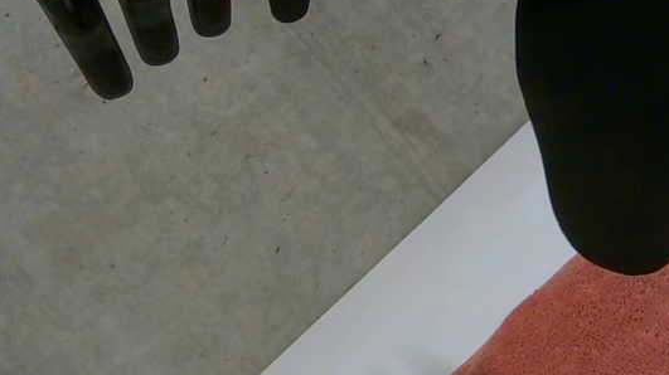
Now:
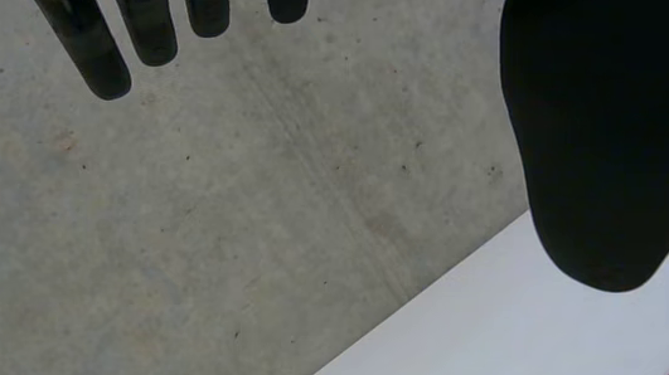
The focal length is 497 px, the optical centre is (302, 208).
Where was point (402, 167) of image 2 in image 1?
[424, 63]
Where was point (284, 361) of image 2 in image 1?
[328, 271]
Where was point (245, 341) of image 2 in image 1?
[287, 256]
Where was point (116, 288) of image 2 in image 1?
[153, 217]
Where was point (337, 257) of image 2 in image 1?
[368, 162]
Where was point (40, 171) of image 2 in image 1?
[62, 111]
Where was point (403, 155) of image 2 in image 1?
[423, 50]
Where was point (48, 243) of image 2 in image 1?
[81, 181]
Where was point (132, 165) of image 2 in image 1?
[151, 93]
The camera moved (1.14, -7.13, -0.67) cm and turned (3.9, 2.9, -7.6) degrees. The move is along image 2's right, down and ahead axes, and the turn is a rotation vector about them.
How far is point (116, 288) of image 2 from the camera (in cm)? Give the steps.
Same point in image 1: (153, 217)
Lens distortion: small
Corrected for the turn = (153, 217) rotated by (-3.9, -2.9, 7.6) degrees = (123, 229)
Shift in y = 229 − 288 = -59 px
Pixels from centre = 229 − 208 = 21 px
Depth = (focal length × move down − pixels from centre × move ahead) ÷ shift = (497 × (-7.13) − 21 × (-0.67)) ÷ (-59) = (-3543.61 − (-14.07)) ÷ (-59) = -3529.54 ÷ (-59) = 59.8 cm
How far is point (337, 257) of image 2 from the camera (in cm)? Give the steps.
Same point in image 1: (368, 162)
Lens distortion: small
Corrected for the turn = (368, 162) rotated by (-3.9, -2.9, 7.6) degrees = (346, 203)
Shift in y = 203 − 257 = -54 px
Pixels from centre = 203 − 208 = -5 px
Depth = (focal length × move down − pixels from centre × move ahead) ÷ shift = (497 × (-7.13) − (-5) × (-0.67)) ÷ (-54) = (-3543.61 − 3.35) ÷ (-54) = -3546.96 ÷ (-54) = 65.7 cm
